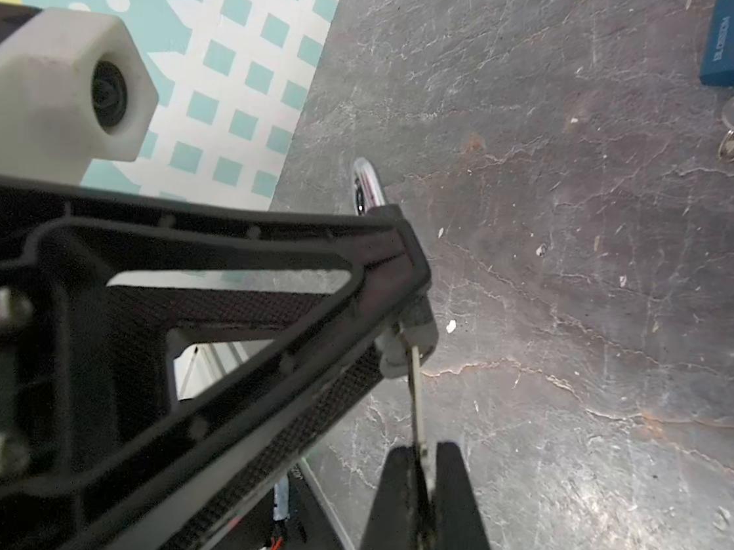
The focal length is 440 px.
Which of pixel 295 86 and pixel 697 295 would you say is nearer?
pixel 697 295

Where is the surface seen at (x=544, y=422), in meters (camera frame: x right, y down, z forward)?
(0.086, 0.066, 0.210)

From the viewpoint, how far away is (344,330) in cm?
8.4

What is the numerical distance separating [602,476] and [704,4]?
203 millimetres

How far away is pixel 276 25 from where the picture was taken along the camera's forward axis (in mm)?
556

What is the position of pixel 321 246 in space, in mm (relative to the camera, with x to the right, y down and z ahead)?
(-9, -6, 90)

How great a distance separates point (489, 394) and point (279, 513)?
204 millimetres

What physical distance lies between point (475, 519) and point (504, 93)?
0.818 ft

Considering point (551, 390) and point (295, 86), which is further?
point (295, 86)

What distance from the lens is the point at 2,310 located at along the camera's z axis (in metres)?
0.07

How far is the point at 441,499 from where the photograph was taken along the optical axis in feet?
0.26

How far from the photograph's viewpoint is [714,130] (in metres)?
0.16

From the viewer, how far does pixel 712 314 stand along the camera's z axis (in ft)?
0.52

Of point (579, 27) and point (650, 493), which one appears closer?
point (650, 493)

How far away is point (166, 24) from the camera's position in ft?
1.66

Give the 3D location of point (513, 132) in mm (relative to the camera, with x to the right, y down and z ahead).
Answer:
(90, -82, 253)

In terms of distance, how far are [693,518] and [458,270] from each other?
158 millimetres

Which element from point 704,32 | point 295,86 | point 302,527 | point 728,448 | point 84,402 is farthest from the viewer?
point 295,86

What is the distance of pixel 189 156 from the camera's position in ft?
1.85

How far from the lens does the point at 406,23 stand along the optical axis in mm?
374

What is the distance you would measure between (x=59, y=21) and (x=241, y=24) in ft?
1.56

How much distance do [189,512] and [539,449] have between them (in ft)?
0.59

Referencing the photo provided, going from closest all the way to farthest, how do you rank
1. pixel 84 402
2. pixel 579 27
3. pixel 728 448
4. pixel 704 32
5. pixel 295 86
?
pixel 84 402 → pixel 728 448 → pixel 704 32 → pixel 579 27 → pixel 295 86
